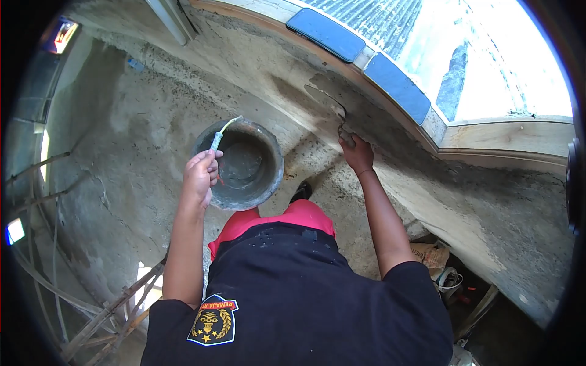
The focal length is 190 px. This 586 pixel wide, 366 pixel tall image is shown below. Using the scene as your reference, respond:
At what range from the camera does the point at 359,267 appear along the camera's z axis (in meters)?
1.502

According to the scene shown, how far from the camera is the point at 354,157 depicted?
0.511 m

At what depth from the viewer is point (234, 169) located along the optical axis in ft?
2.336

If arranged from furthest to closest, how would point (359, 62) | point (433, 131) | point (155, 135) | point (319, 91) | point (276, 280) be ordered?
point (155, 135) > point (319, 91) > point (433, 131) > point (359, 62) > point (276, 280)

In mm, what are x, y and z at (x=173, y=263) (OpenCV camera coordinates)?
(-233, 150, 290)

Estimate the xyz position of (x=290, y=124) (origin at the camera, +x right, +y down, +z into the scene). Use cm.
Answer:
(-1.4, -41.4, 121.1)

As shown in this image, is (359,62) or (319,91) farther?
(319,91)

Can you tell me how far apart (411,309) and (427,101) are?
397 mm

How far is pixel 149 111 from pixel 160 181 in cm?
60.7

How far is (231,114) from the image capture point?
1226mm

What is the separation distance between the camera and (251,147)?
27.87 inches

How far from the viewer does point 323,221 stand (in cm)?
60.2

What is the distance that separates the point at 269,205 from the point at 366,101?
3.564ft

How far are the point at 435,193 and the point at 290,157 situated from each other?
0.972 metres

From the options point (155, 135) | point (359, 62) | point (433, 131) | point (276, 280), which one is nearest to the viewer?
point (276, 280)

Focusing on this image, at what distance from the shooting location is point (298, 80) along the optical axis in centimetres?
51.5

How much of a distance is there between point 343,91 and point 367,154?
20.2cm

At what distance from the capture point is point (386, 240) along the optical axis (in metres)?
0.392

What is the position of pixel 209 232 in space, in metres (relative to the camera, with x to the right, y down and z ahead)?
(-0.664, 0.363, 1.370)

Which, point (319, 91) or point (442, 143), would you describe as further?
point (319, 91)

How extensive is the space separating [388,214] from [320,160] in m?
0.922

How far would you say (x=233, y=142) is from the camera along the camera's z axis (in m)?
0.696

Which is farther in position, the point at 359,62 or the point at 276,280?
the point at 359,62
